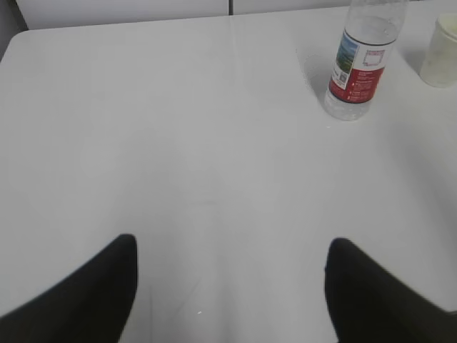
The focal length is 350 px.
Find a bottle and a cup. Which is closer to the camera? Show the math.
Bottle: pixel (358, 68), depth ~ 41.6 cm
Cup: pixel (442, 50), depth ~ 49.0 cm
Depths: 41.6 < 49.0
Closer to the camera: bottle
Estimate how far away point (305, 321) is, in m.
0.317
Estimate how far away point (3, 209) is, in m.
0.393
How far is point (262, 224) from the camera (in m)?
0.380
